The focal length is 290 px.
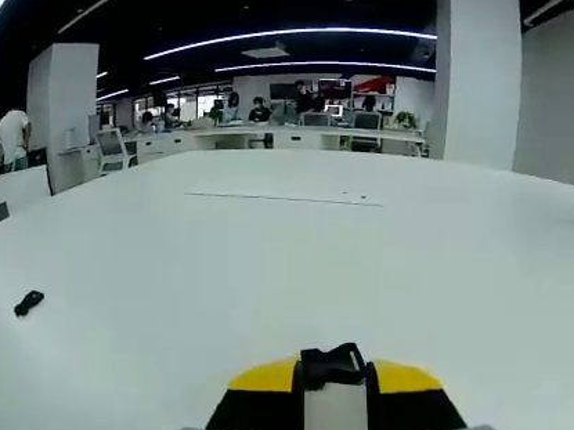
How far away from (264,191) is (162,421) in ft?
1.30

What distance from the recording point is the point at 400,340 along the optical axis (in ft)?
0.48

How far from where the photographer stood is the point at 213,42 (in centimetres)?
453.9

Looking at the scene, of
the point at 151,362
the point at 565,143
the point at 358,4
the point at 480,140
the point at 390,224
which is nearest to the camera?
the point at 151,362

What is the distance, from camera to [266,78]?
16.370 ft

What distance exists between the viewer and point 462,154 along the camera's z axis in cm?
233.1

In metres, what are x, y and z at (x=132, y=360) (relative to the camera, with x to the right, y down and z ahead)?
(-0.091, 0.078, 0.134)

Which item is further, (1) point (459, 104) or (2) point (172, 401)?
(1) point (459, 104)

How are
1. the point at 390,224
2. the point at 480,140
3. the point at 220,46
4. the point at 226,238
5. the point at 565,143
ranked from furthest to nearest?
1. the point at 220,46
2. the point at 480,140
3. the point at 565,143
4. the point at 390,224
5. the point at 226,238

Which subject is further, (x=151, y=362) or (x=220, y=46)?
(x=220, y=46)

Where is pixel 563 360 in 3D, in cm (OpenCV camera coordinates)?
(16.4, 8.7, 10.0)

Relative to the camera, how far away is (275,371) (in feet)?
0.33

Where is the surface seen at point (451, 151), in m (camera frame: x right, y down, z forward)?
(1.492, -0.622, 2.355)

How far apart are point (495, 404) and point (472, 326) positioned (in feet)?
0.21

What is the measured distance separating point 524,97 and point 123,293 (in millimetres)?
3445

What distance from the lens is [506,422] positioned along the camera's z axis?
79 mm

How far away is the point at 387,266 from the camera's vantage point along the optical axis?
23.4cm

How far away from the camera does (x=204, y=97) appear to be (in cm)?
513.3

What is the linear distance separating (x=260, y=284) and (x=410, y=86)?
5283mm

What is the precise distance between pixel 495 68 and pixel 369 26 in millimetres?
2458

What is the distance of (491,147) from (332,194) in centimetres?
261.5

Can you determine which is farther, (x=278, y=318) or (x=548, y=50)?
(x=548, y=50)

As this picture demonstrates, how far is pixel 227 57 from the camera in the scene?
4.79m
